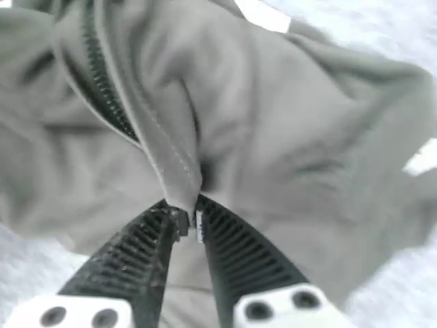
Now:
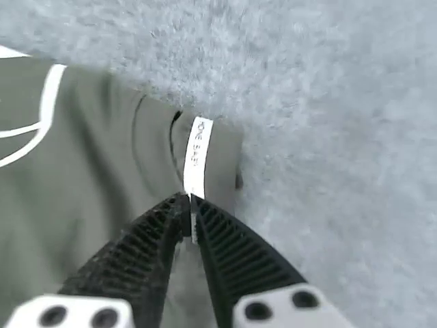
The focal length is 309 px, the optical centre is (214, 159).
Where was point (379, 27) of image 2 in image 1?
out of view
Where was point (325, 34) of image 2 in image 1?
out of view
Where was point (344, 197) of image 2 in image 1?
out of view
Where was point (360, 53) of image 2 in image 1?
out of view
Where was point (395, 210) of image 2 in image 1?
out of view
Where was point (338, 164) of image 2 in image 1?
out of view
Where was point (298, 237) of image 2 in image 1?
out of view
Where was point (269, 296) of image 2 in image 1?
on the gripper
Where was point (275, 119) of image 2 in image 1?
out of view
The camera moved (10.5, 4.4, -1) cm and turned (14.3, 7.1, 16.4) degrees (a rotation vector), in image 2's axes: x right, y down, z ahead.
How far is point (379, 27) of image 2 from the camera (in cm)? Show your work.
Same point in image 1: out of view, so can't triangulate
Depth ≈ 21.3 cm
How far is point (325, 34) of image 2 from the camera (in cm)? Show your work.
Same point in image 1: out of view, so can't triangulate
Depth ≈ 20.7 cm
